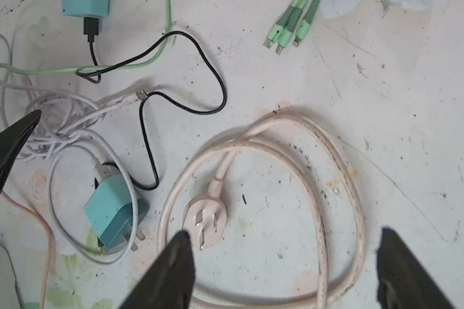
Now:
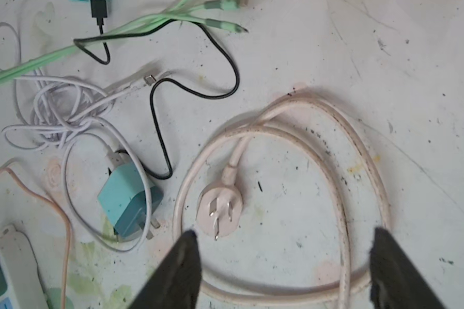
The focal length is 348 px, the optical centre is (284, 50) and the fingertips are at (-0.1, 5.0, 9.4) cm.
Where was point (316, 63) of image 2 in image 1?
[300, 83]
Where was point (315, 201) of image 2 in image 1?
[296, 214]
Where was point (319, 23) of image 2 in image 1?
[304, 47]
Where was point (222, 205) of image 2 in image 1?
[207, 216]
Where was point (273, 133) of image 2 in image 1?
[258, 148]
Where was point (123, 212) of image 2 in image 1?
[109, 224]
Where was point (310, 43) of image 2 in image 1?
[295, 64]
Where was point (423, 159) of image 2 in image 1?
[396, 174]
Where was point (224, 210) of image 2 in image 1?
[209, 221]
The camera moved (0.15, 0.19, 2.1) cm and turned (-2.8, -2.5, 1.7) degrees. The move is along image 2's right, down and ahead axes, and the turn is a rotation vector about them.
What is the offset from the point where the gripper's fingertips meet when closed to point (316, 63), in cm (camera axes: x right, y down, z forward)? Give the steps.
Match in image 1: (300, 83)
Lens distortion: small
With the camera's turn undone = (300, 83) rotated by (2.8, 2.5, -1.7) degrees = (316, 65)
Parallax in y = 65 - 63 = 2 px, too small to triangulate
Depth by eye: about 26.2 cm
Right of the camera = (x - centre x) * depth / focal length = (316 - 284) * 26.2 / 348 = 2.4 cm
Down from the camera = (y - centre y) * depth / focal length = (63 - 50) * 26.2 / 348 = 1.0 cm
From the fingertips = (right, down, depth) - fingertips = (2.4, 1.0, 26.2) - (-0.1, 5.0, 9.4) = (2.5, -4.0, 16.8) cm
Between the fingers? no
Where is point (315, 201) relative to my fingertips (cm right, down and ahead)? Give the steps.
Match in image 1: (296, 214)
Lens distortion: small
With the camera's turn undone = (296, 214) rotated by (2.8, 2.5, -1.7) degrees = (315, 193)
Parallax in y = 193 - 201 = -8 px, too small to triangulate
Depth by eye: about 26.2 cm
Right of the camera: about 2.3 cm
Down from the camera: about 10.7 cm
From the fingertips = (right, down, depth) - fingertips = (2.3, 10.7, 26.2) - (-0.1, 5.0, 9.4) = (2.4, 5.7, 16.8) cm
Between the fingers? no
